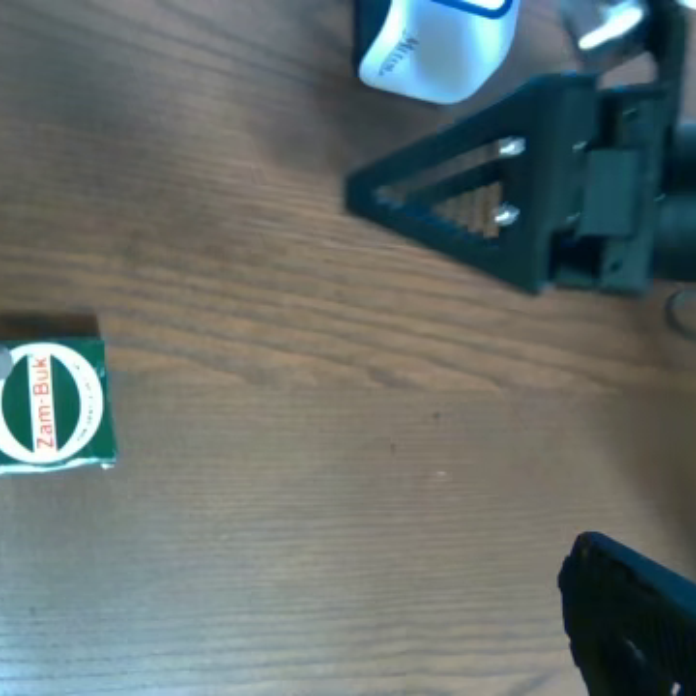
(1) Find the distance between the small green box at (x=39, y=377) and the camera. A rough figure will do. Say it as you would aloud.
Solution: thirty centimetres
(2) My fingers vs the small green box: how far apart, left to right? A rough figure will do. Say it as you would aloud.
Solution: ten centimetres to the left
